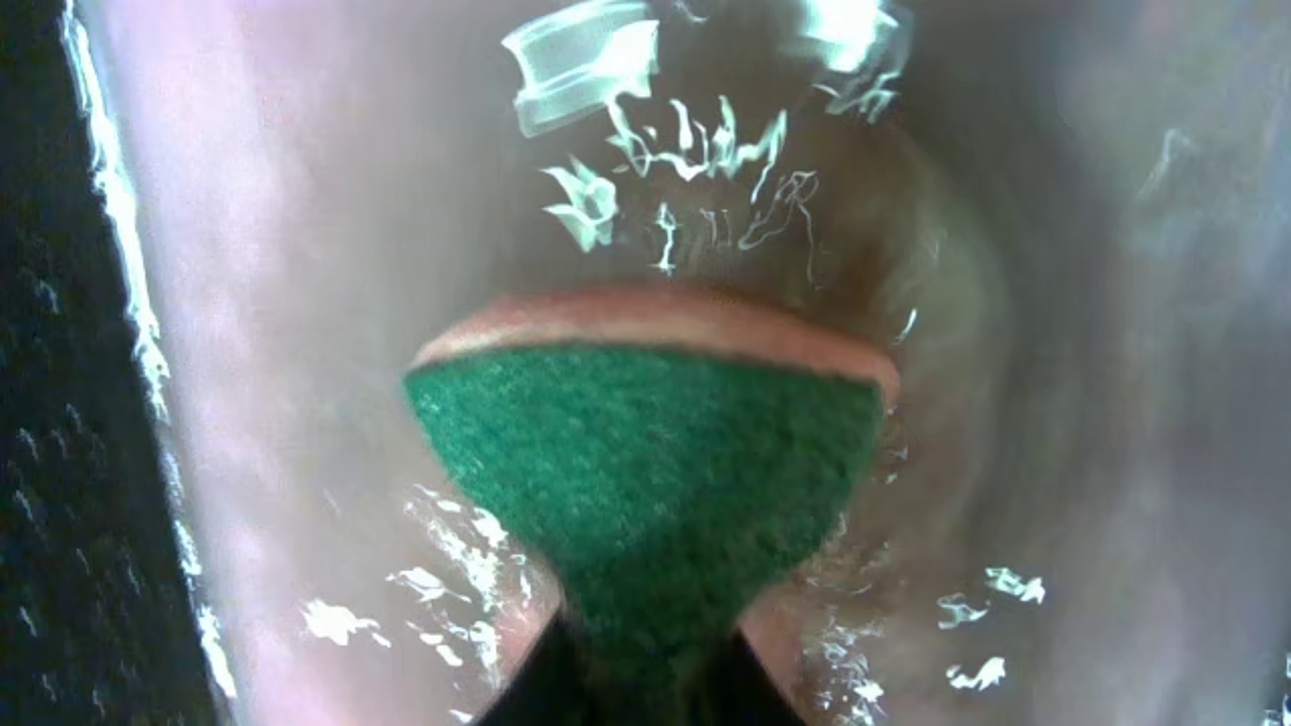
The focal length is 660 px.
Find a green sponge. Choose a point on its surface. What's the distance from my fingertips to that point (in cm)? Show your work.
Where the fingertips would meet: at (638, 600), depth ≈ 9.5 cm
Green sponge: at (666, 464), depth ≈ 7.0 cm
Forward = object depth - fingertip depth = 7.0 - 9.5 = -2.5 cm
Right of the fingertips ≈ 0.3 cm
Down from the fingertips ≈ -2.4 cm
Straight-line distance = √(forward² + right² + down²) = √((-2.5)² + 0.3² + (-2.4)²) = 3.5 cm
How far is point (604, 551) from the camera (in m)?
0.07
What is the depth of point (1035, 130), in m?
0.08
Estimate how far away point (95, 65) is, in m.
0.09
